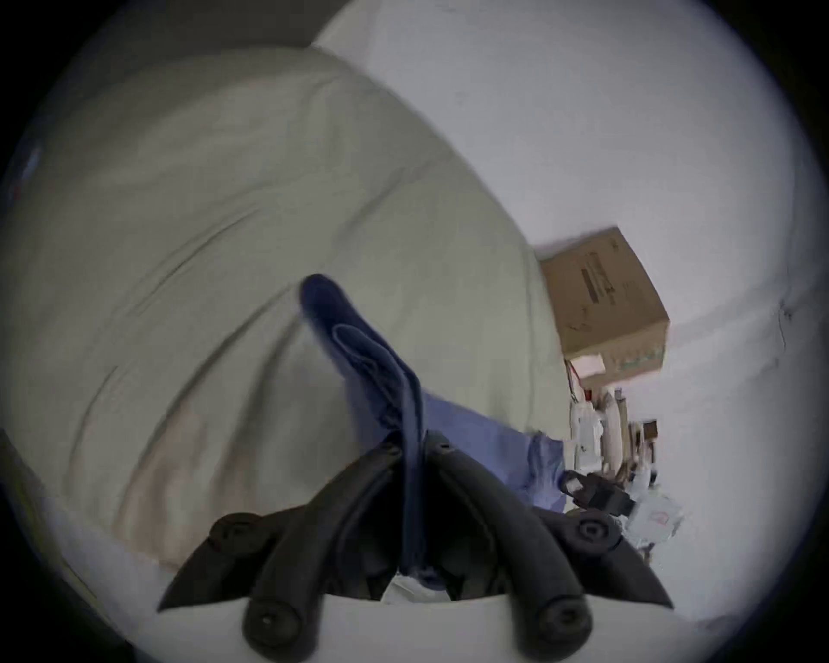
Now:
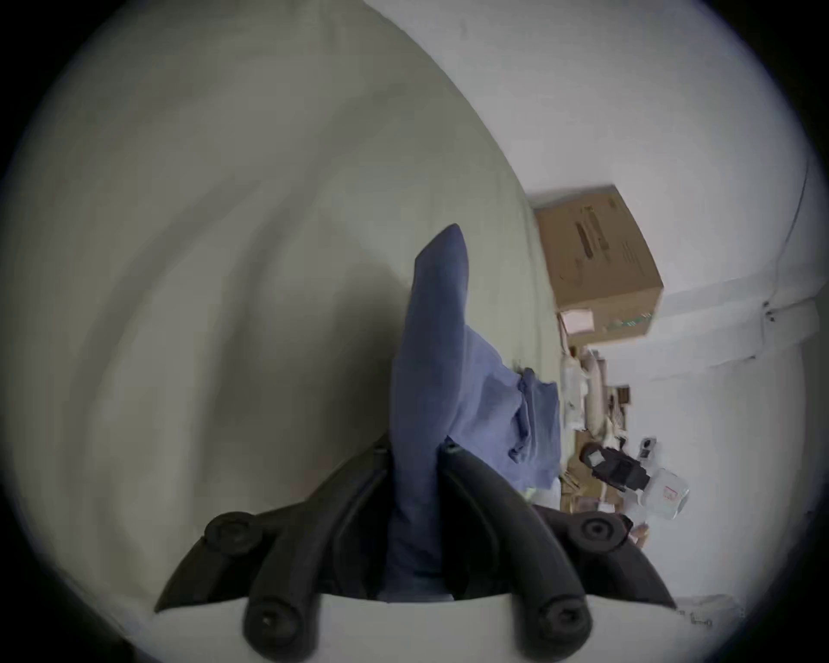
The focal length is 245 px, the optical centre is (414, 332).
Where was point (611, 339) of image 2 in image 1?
[627, 377]
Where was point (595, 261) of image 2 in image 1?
[601, 304]
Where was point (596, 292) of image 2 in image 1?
[603, 336]
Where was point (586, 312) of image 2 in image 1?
[596, 356]
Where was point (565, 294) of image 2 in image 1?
[573, 341]
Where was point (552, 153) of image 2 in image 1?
[550, 202]
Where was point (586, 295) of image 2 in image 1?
[594, 339]
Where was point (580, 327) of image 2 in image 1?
[591, 371]
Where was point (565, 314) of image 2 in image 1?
[575, 360]
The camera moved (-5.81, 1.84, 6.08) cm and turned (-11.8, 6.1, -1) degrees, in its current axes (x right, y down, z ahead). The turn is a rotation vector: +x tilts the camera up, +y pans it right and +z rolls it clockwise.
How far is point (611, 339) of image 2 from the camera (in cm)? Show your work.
In image 1: (627, 377)
Lens distortion: too large to triangulate
Depth by eye ≈ 102.9 cm
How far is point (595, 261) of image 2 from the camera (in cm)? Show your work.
In image 1: (601, 304)
Lens distortion: too large to triangulate
Depth by eye ≈ 84.7 cm
